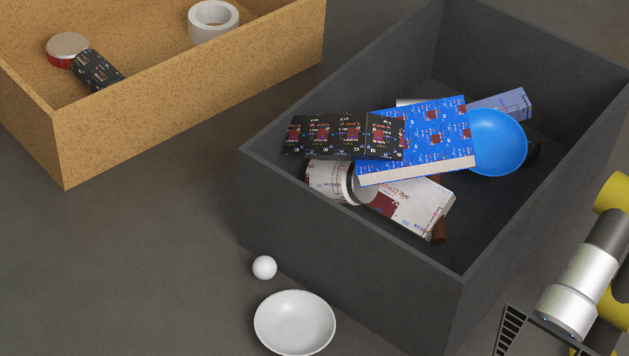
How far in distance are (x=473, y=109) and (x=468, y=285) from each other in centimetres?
48.9

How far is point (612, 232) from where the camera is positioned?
41.96 inches

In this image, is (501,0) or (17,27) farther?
(501,0)

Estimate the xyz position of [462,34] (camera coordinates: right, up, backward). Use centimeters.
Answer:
(28.4, 27.5, -180.5)

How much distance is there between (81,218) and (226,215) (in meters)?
0.246

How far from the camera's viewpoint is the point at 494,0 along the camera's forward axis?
6.999ft

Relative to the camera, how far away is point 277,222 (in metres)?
1.467

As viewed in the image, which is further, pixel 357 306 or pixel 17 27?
pixel 17 27

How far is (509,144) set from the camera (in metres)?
1.691

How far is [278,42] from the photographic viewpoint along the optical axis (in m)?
1.806

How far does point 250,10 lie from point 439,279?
94.7cm

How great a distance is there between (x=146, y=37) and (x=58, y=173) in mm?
447

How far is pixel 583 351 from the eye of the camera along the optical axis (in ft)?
3.396

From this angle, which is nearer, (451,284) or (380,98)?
(451,284)

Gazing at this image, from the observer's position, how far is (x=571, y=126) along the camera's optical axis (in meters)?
1.764

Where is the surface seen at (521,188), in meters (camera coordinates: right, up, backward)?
(0.376, -0.020, -1.709)

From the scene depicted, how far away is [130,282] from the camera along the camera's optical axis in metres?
1.508

